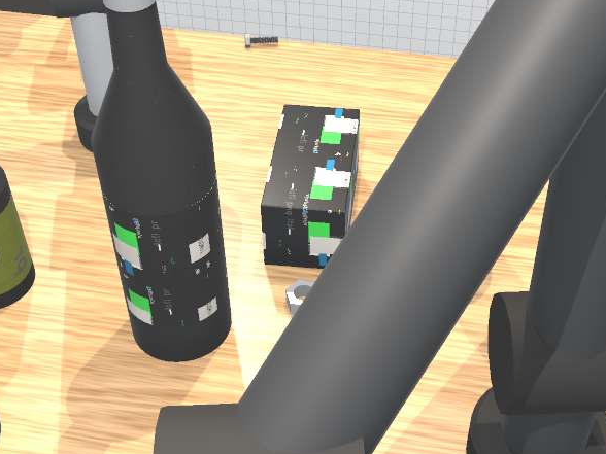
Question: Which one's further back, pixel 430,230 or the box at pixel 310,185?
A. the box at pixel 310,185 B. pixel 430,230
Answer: A.

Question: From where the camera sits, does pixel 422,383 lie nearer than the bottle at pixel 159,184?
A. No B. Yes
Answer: A.

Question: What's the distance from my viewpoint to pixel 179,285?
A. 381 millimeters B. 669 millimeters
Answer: B.

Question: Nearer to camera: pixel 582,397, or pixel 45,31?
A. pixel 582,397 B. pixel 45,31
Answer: A.

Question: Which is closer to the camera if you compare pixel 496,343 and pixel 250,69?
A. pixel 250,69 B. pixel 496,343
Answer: B.

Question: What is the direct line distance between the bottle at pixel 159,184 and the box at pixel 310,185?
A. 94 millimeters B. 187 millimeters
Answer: B.

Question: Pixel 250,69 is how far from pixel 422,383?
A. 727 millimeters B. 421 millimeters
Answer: B.

